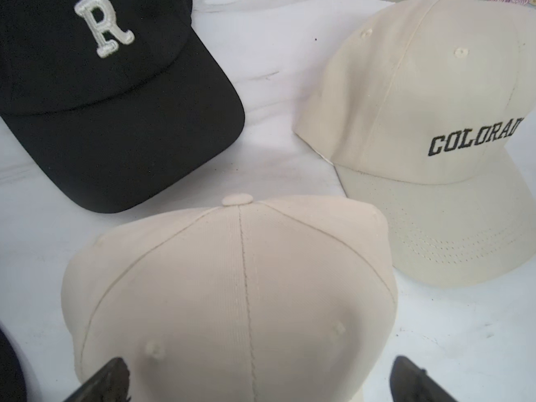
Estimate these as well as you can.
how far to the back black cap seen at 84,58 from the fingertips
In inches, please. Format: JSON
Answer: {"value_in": 8.6}
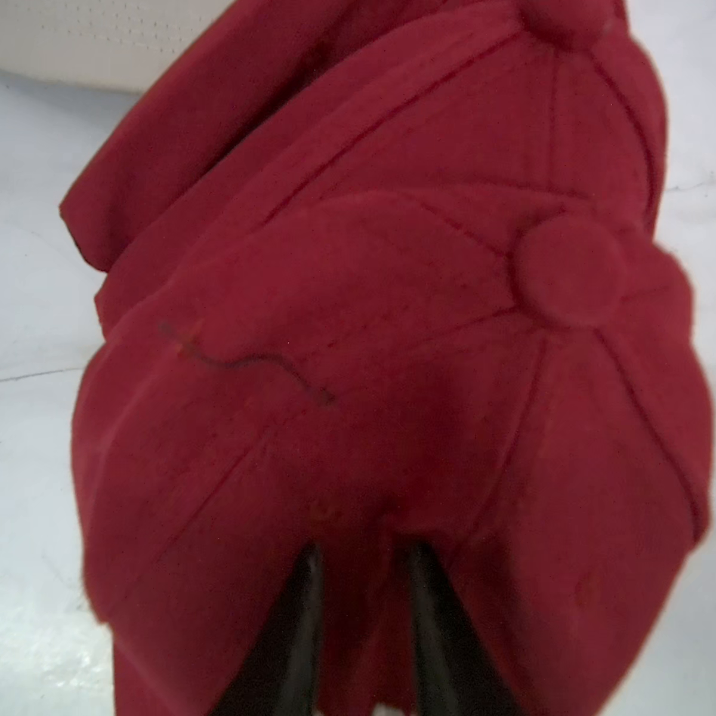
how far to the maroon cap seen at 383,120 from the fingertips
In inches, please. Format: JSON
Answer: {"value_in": 3.7}
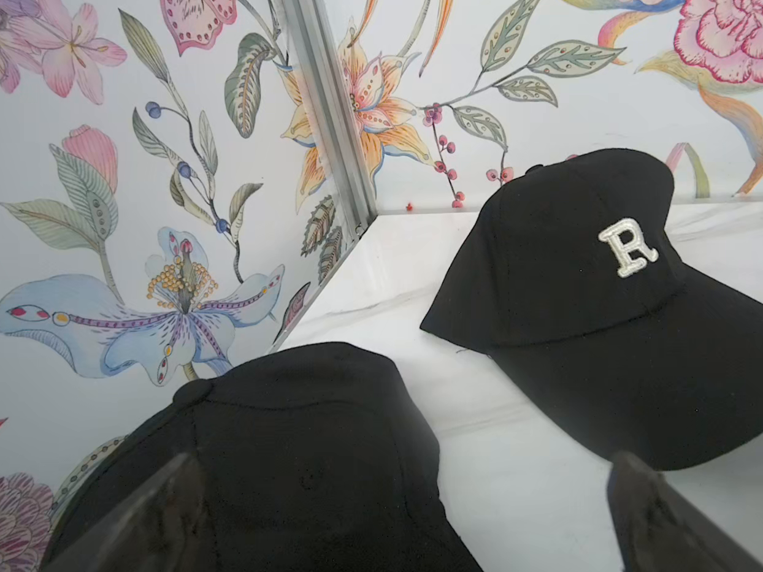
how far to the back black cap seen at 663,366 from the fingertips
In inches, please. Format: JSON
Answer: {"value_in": 7.6}
